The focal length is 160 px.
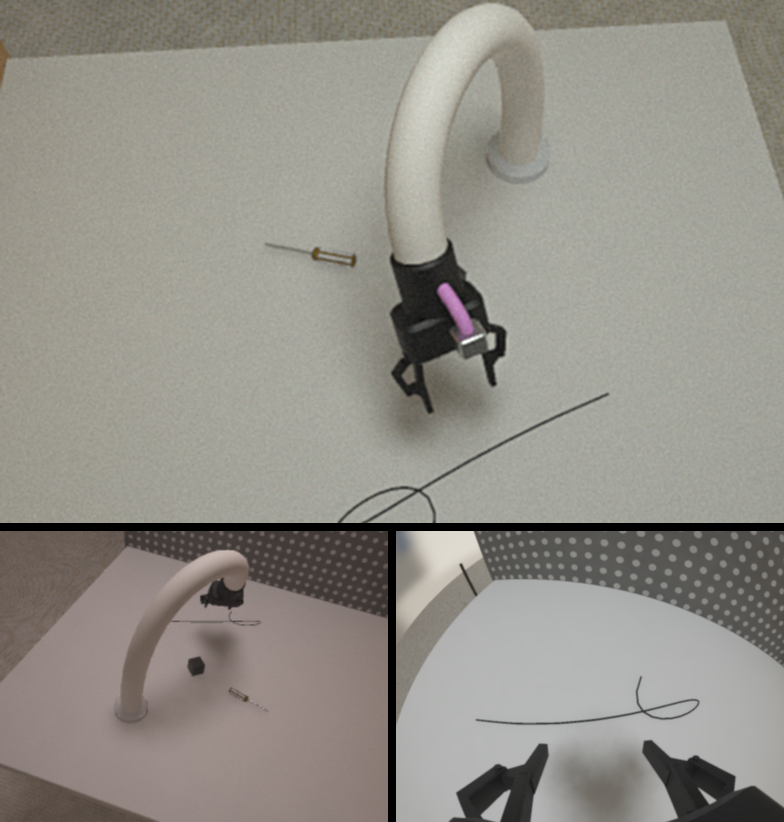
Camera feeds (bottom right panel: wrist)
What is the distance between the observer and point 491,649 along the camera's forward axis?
0.892 ft

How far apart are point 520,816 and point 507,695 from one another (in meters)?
0.221

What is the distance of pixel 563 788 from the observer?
170 millimetres

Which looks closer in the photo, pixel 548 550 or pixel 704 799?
pixel 704 799

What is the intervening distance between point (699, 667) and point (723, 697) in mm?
76

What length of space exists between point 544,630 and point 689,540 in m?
0.351

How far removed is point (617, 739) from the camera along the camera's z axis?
0.662ft

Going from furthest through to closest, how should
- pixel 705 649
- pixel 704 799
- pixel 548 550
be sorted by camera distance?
1. pixel 548 550
2. pixel 705 649
3. pixel 704 799

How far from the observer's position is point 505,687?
0.235 m

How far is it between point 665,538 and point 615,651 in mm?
259

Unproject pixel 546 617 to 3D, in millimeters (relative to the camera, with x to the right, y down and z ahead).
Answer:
(-90, -121, 307)

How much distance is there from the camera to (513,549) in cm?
30.5

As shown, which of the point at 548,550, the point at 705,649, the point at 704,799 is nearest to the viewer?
the point at 704,799

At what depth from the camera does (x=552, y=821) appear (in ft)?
0.480

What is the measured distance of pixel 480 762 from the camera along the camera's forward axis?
17.7cm

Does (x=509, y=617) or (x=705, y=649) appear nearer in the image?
(x=705, y=649)

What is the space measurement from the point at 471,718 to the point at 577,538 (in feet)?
1.375

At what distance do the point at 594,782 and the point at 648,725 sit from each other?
0.350 ft

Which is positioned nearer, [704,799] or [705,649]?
[704,799]

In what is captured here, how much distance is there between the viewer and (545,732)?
205 mm

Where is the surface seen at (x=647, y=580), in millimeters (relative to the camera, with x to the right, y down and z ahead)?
(137, -222, 307)

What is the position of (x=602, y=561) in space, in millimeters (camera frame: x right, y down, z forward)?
(32, -265, 299)

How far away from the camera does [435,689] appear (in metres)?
0.228
